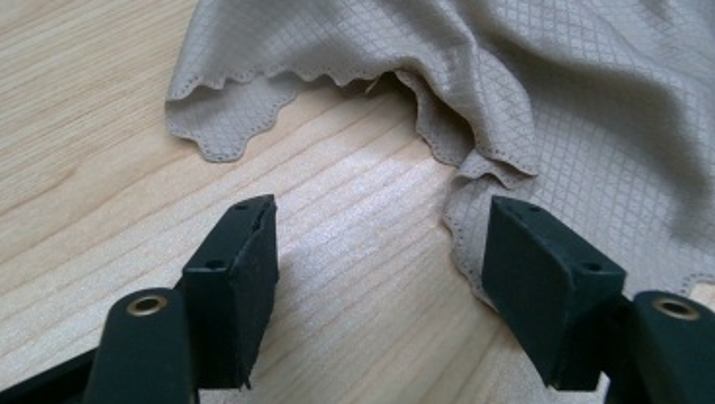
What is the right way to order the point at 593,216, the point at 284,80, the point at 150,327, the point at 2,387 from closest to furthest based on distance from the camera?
1. the point at 150,327
2. the point at 2,387
3. the point at 593,216
4. the point at 284,80

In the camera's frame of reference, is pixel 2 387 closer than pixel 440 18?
Yes

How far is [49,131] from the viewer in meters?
0.13

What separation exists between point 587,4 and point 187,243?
0.438ft

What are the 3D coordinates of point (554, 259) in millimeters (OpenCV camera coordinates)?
(33, 10, 71)

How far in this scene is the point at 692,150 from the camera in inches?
4.49

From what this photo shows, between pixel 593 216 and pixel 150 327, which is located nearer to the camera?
pixel 150 327

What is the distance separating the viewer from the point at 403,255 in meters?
0.11

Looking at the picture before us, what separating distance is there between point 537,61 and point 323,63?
0.06m

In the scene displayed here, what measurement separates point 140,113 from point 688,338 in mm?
146

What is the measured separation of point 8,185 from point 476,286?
0.445 feet

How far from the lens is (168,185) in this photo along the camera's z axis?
0.12 metres

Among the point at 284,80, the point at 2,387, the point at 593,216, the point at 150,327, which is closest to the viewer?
the point at 150,327

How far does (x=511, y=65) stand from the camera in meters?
0.13

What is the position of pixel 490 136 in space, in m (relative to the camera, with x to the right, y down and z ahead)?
(0.037, -0.018, 0.120)

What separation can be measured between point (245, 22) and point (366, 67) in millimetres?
42

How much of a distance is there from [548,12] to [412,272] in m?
0.08

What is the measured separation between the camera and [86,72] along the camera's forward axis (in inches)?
5.64

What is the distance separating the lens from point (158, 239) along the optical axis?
0.367 ft

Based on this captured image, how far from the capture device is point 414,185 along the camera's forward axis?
4.86 inches

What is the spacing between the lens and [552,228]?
0.263ft

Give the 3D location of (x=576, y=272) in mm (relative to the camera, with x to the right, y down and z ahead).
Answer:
(34, 11, 67)

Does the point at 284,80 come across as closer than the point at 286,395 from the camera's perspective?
No
